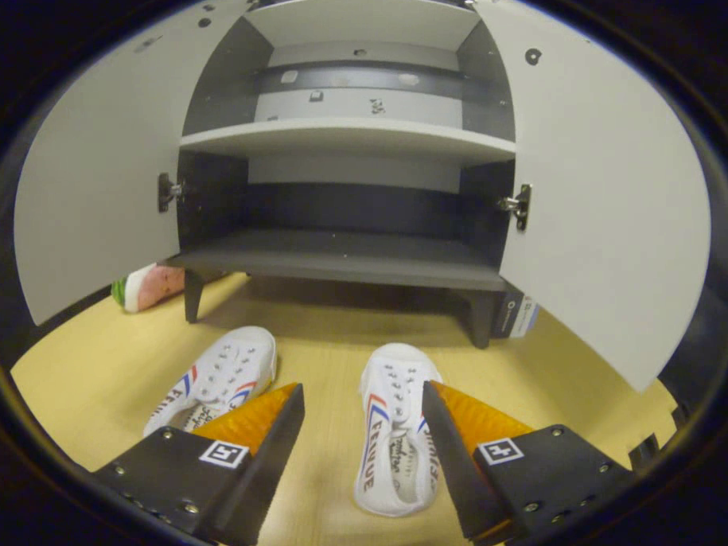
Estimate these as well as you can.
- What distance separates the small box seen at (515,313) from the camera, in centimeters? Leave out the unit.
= 36.1
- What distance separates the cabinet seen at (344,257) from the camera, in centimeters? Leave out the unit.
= 34.9
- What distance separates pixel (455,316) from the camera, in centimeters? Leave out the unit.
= 45.5
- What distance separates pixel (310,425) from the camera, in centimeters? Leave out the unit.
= 21.5
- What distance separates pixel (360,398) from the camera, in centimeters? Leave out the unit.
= 25.8
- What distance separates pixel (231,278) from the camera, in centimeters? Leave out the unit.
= 55.9
